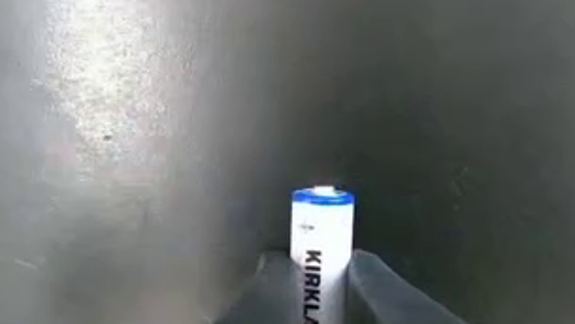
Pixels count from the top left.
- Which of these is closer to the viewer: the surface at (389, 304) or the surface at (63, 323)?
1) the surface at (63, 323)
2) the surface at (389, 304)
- 2
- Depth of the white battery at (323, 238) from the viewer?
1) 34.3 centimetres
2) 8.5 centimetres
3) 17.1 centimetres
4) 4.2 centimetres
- 2
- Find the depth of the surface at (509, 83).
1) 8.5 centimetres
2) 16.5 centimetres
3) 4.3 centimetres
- 1
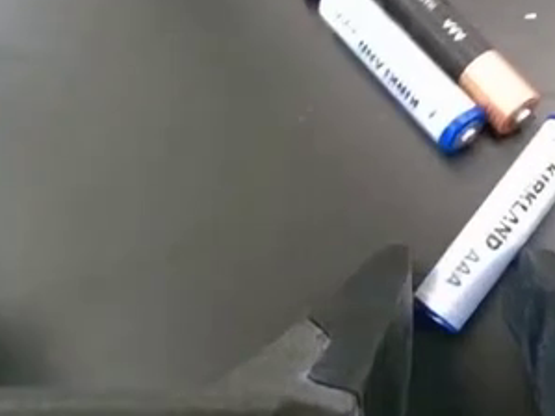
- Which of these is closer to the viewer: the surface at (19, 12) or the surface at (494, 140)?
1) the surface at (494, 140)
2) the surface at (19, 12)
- 1
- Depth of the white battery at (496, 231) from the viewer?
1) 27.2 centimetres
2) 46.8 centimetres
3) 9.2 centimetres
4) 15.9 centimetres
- 3
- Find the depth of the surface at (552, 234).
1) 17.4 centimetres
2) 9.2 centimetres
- 2
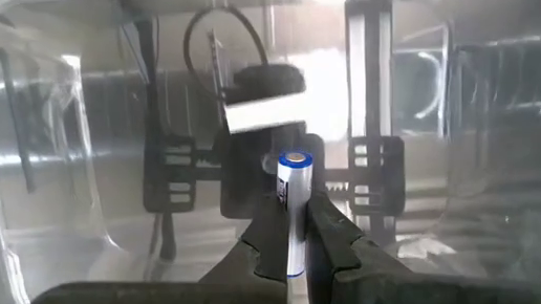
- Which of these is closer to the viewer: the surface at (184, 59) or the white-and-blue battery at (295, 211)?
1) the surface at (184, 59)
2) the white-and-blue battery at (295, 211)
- 2
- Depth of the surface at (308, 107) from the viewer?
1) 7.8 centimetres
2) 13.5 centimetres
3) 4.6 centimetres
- 2
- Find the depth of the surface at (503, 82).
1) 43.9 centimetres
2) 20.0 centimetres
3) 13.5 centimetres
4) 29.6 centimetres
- 3
